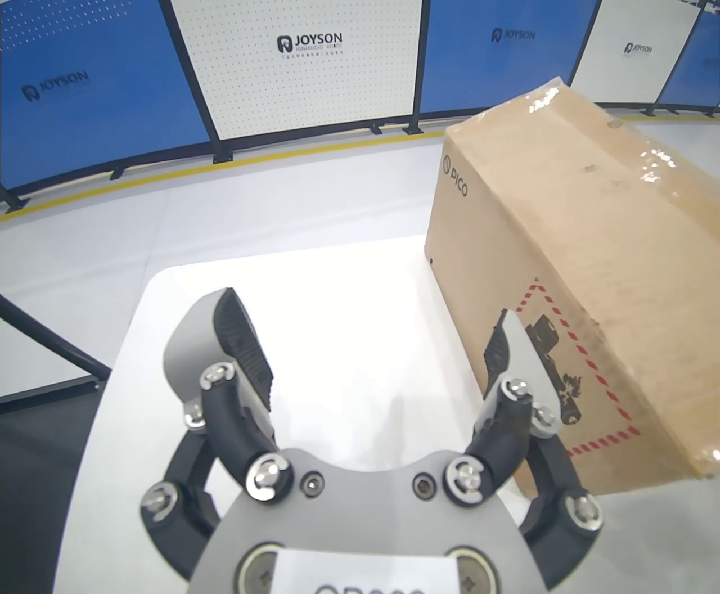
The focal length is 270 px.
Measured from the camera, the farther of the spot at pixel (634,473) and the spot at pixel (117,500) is the spot at pixel (117,500).
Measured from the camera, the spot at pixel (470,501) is 2 inches away.
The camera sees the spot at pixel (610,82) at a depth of 85 inches.
